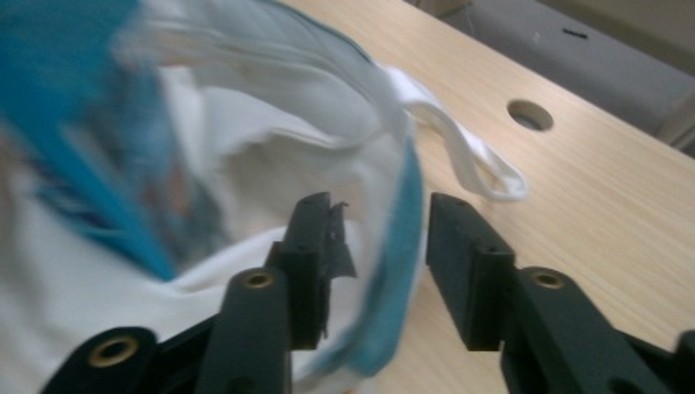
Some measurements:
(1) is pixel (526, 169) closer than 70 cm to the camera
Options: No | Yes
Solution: Yes
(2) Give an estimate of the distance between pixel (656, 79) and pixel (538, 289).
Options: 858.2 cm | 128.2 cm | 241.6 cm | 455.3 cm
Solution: 241.6 cm
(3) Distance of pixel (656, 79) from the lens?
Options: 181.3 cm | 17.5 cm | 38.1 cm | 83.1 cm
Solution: 181.3 cm
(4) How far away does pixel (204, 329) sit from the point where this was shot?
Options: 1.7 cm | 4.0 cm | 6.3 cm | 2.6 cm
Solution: 6.3 cm
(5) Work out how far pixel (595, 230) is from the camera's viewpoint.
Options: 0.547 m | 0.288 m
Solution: 0.288 m
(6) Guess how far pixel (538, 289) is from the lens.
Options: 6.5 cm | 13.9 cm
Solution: 6.5 cm
